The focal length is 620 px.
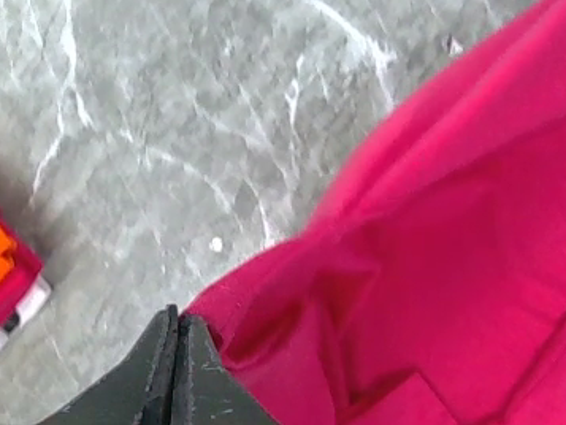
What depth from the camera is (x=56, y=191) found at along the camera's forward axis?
0.380 meters

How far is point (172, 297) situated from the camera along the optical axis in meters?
0.370

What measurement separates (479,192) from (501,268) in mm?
44

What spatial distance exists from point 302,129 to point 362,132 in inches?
1.37

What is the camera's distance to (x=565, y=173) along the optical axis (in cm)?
35.9

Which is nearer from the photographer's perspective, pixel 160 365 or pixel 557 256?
pixel 160 365

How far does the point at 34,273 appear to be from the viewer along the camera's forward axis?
1.126 ft

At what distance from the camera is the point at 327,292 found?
13.57 inches

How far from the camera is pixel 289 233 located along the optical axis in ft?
1.219

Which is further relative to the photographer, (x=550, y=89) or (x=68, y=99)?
(x=68, y=99)

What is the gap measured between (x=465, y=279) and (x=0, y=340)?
277 millimetres

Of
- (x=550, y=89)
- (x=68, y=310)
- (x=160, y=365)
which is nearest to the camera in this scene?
(x=160, y=365)

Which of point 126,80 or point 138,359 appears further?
point 126,80

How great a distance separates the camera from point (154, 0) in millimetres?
387

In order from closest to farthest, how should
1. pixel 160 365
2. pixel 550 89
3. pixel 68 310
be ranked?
pixel 160 365
pixel 550 89
pixel 68 310

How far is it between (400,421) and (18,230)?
25.7 centimetres

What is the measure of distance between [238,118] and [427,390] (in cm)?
19.0

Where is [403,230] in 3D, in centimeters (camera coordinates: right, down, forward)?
(6.6, 1.1, 35.7)

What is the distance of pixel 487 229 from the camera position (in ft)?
1.175

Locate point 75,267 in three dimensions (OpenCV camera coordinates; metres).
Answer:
(-0.130, 0.034, 0.375)

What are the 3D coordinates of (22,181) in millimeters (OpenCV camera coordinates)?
(-166, -20, 381)

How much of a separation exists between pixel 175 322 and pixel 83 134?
0.279 metres

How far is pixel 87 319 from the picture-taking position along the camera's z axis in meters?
0.371
